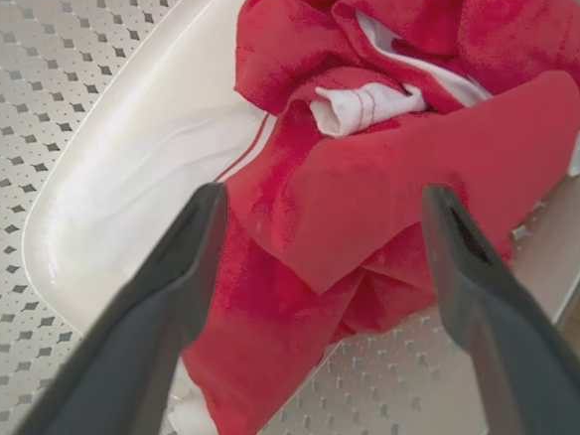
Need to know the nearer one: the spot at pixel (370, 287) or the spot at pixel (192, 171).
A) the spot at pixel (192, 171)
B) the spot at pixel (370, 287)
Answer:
B)
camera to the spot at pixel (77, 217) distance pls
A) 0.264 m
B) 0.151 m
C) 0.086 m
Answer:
A)
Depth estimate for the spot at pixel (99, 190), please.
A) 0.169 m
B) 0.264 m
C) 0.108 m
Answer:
B)
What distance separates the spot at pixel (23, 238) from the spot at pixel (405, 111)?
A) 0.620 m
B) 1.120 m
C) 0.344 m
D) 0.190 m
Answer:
D)
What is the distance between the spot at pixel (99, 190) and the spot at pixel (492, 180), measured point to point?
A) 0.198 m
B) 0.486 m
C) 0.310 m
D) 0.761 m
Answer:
A)
